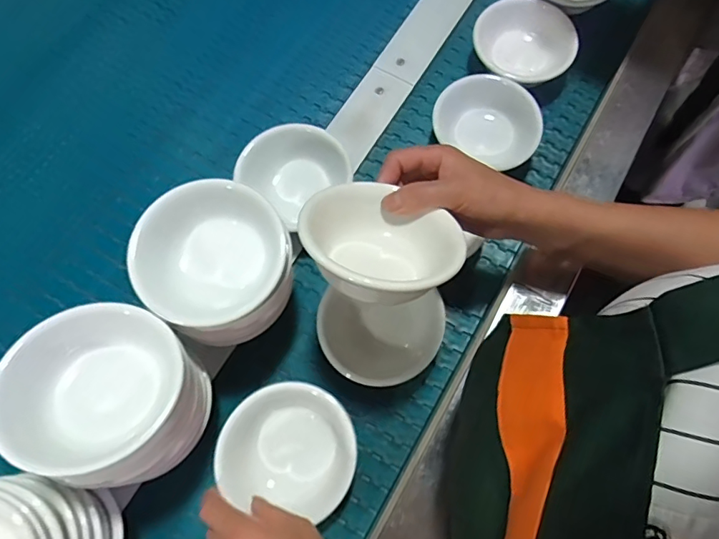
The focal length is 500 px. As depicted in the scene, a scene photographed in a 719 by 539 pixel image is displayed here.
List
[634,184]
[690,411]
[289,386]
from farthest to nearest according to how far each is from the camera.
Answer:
[634,184], [289,386], [690,411]

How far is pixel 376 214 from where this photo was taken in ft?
1.272

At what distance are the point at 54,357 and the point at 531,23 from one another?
0.545 m

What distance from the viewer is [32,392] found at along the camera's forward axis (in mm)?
357

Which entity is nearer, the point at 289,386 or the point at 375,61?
the point at 289,386

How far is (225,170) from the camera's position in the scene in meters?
0.555

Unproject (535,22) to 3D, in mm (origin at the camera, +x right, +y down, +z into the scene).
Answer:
(199, -279, 532)

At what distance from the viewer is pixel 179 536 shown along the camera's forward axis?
46.4 centimetres

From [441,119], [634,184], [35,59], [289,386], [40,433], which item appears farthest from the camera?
[634,184]

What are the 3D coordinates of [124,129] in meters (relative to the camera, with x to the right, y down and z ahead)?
(-0.253, -0.156, 0.575)

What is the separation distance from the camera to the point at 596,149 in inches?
18.88

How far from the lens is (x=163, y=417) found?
37.5 centimetres

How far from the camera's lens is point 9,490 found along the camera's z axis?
0.362 metres

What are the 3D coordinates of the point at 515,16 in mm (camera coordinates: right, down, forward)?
(176, -285, 533)

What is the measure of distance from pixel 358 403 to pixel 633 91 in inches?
16.52

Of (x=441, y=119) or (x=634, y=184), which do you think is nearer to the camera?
(x=441, y=119)

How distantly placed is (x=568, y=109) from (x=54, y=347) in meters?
0.530

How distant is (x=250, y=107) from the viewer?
573 mm

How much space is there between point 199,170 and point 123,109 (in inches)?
4.67

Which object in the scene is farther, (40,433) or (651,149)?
(651,149)

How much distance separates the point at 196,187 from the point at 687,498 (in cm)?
36.1

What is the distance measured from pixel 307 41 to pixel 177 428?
17.35 inches

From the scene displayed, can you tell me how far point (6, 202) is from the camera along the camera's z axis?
0.564 meters
